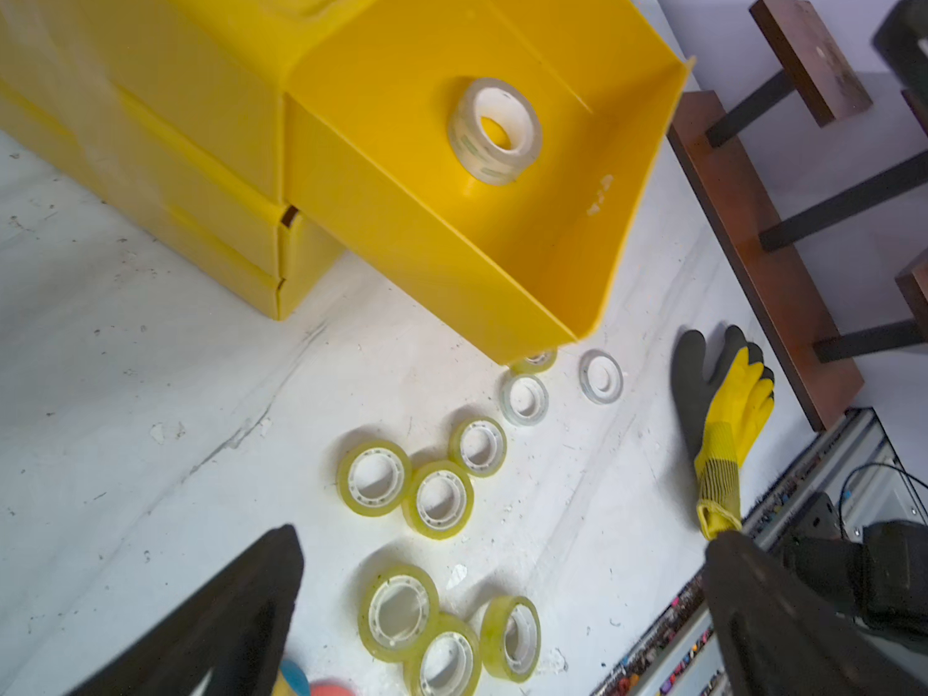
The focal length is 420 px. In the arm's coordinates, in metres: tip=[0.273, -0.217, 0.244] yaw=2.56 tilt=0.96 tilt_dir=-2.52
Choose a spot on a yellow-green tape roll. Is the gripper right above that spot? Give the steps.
Yellow-green tape roll: at (399, 608)
Going straight down, the gripper lands at: (355, 524)
Error right in the image: about 0.035 m
Error up in the image: about -0.048 m
Image right, in the arm's axes = (cos(yaw), sin(yaw)) = (cos(2.56), sin(2.56)) = (-0.836, 0.549)
Image up, in the arm's axes = (-sin(yaw), cos(yaw)) = (-0.549, -0.836)
Move = error right * image right + error up * image up = 0.035 * (-0.836, 0.549) + (-0.048) * (-0.549, -0.836) = (-0.003, 0.059) m
New position = tip + move = (0.273, -0.217) + (-0.003, 0.059) = (0.270, -0.158) m
Distance to move = sqrt((-0.003)^2 + 0.059^2) = 0.059 m
Lined up (within 0.02 m)? 0.059 >= 0.02, so no
